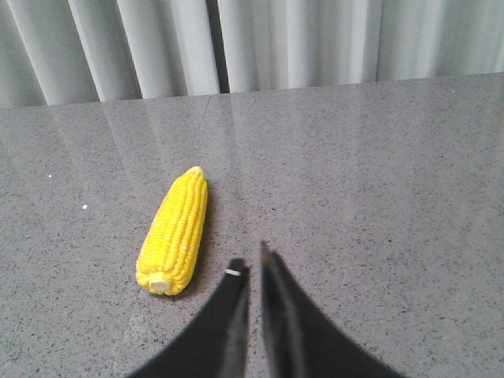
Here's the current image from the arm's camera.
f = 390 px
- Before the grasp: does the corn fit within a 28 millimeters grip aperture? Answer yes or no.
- no
